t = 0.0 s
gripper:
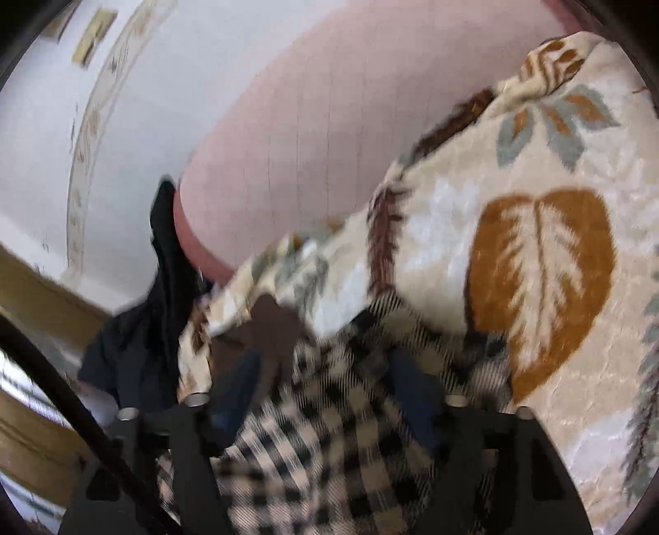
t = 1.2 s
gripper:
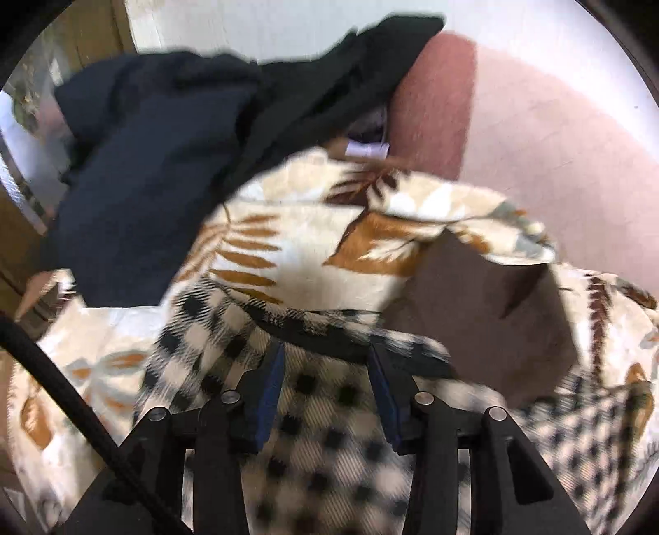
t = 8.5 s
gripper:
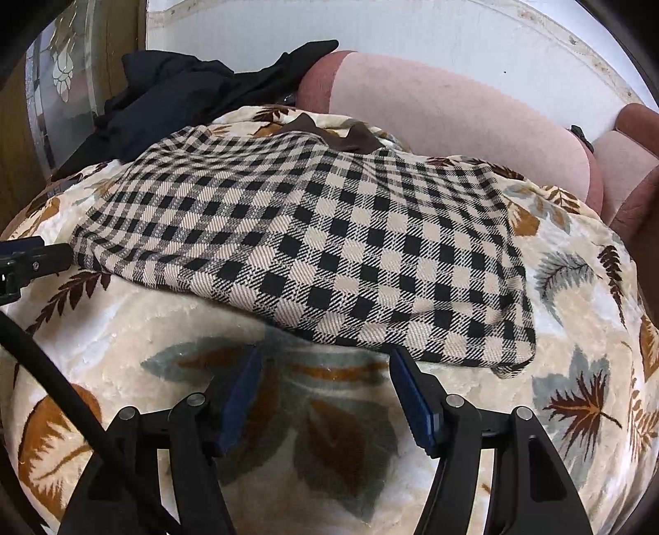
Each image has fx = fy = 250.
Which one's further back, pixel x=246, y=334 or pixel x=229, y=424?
pixel x=246, y=334
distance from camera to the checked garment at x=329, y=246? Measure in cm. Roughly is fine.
16
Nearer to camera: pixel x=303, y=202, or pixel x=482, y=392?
pixel x=482, y=392
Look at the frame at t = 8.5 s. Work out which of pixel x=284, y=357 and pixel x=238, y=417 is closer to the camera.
pixel x=238, y=417
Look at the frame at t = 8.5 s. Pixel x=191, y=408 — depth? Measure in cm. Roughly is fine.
7
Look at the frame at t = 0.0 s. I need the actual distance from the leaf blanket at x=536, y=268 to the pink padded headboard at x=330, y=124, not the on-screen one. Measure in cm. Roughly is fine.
25
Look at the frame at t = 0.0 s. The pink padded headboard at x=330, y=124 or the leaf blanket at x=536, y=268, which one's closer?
leaf blanket
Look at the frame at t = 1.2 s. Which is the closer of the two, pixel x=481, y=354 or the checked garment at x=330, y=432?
checked garment at x=330, y=432
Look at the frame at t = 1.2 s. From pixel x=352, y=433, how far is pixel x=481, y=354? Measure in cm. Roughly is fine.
11
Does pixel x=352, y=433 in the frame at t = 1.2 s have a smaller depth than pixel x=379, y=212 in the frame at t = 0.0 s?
yes
